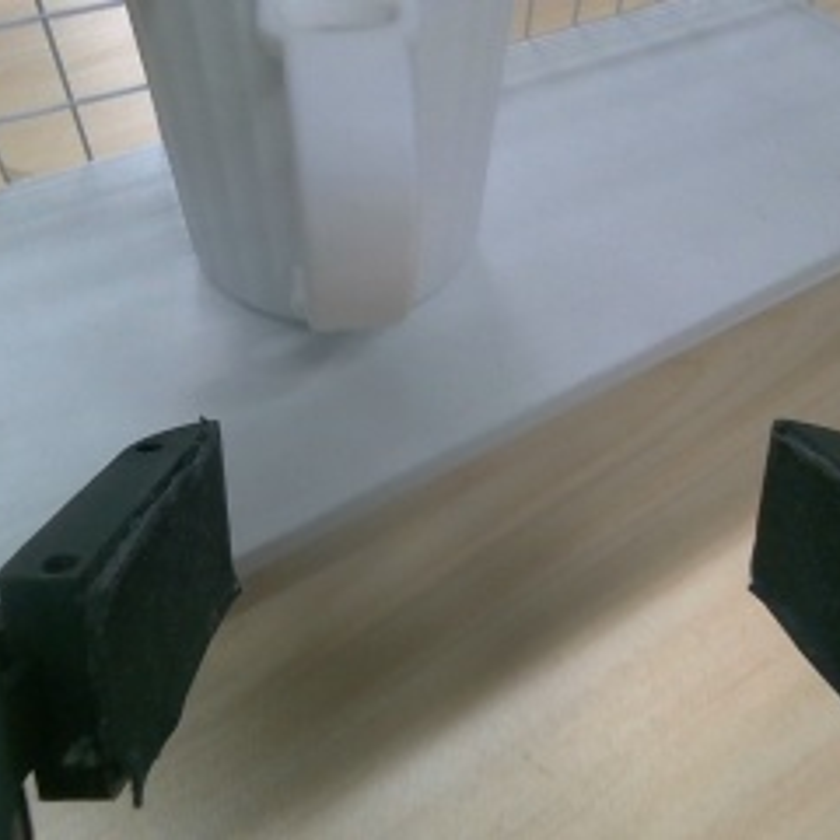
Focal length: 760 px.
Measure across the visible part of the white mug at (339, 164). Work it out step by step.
Physical size ≈ 7.5 cm
Edge pixels: (173, 164), (484, 164)
Size in the image = 484 - 173 = 311 px
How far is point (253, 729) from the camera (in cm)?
15.6
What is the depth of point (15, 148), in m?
0.263
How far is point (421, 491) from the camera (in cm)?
19.2
